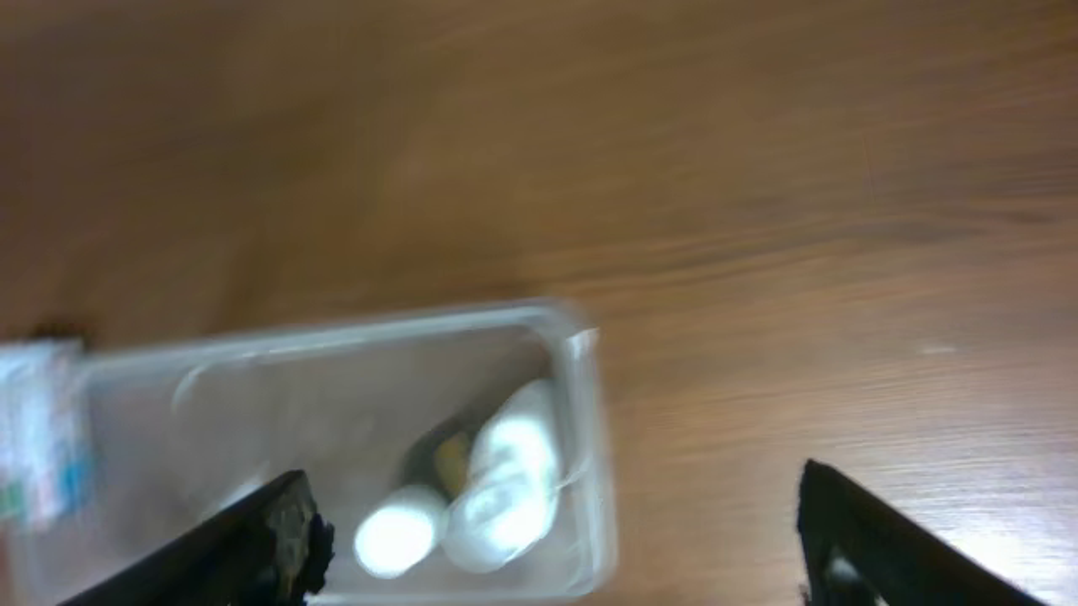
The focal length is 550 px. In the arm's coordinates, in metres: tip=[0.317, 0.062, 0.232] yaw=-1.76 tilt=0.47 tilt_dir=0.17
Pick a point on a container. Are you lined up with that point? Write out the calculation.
Container: at (223, 411)
Spot straight below the gripper: (606, 360)
Gap right in the picture ≈ -0.269 m
Gap up in the picture ≈ -0.042 m
Picture right, in the arm's axes = (cos(yaw), sin(yaw)) = (cos(-1.76), sin(-1.76)) = (-0.188, -0.982)
Picture up, in the arm's axes = (-sin(yaw), cos(yaw)) = (0.982, -0.188)
Move = gap right * picture right + gap up * picture up = -0.269 * (-0.188, -0.982) + (-0.042) * (0.982, -0.188) = (0.009, 0.272) m
Goal = tip + move = (0.317, 0.062) + (0.009, 0.272) = (0.326, 0.334) m
Distance to move = sqrt(0.009^2 + 0.272^2) = 0.272 m
Lined up (within 0.02 m)? 0.272 >= 0.02, so no
